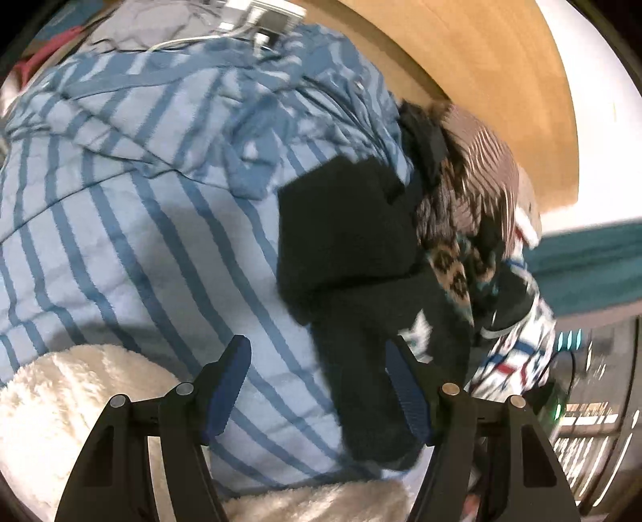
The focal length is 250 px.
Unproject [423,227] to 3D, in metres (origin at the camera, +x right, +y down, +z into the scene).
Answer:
(0.168, -0.070, 0.370)

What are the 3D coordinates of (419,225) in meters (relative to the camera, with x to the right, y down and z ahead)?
(0.162, -0.075, 0.373)

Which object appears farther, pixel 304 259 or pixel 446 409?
pixel 304 259

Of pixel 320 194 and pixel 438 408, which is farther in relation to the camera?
pixel 320 194

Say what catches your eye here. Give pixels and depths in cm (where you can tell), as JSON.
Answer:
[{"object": "blue-striped cover", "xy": [120, 221]}, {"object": "white fluffy blanket", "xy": [60, 401]}, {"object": "curved wooden board", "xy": [481, 60]}, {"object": "black fleece garment", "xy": [349, 240], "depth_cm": 26.5}]

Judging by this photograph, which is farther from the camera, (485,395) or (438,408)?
(485,395)

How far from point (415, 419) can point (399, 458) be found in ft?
0.815

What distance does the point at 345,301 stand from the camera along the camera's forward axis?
267 millimetres

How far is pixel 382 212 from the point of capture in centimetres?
26.8

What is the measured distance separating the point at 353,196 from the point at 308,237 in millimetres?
69

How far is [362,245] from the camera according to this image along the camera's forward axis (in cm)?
26.6

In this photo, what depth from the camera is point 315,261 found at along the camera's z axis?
261mm

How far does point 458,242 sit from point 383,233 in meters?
0.184

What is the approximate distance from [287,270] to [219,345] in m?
0.104

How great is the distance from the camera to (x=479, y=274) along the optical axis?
14.88 inches

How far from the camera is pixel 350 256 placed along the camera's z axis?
10.48 inches

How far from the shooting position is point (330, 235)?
0.865 feet

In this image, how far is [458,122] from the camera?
1.028ft
